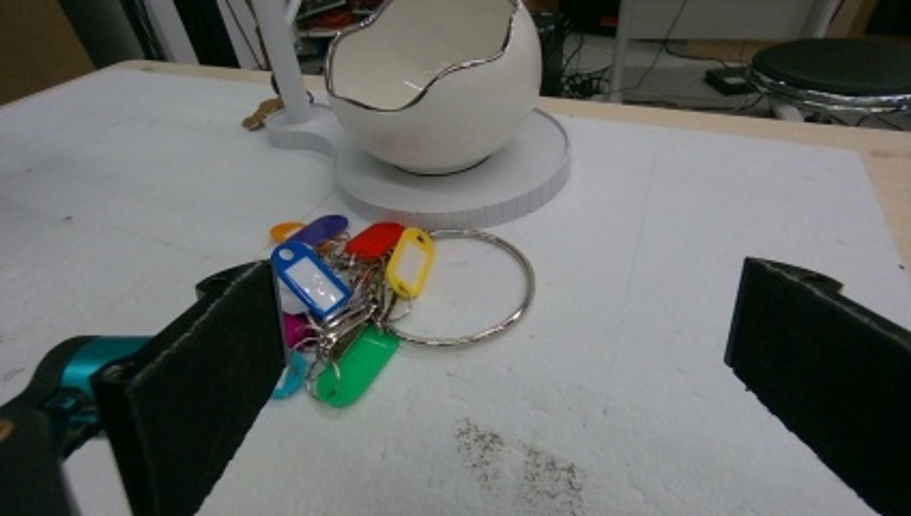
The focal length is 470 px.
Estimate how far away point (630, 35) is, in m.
1.591
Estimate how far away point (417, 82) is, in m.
0.338
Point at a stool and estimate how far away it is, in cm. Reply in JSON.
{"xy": [821, 76], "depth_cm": 85.6}
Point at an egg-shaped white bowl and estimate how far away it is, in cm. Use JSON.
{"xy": [469, 102], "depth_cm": 24.8}
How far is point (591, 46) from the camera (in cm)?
236.6
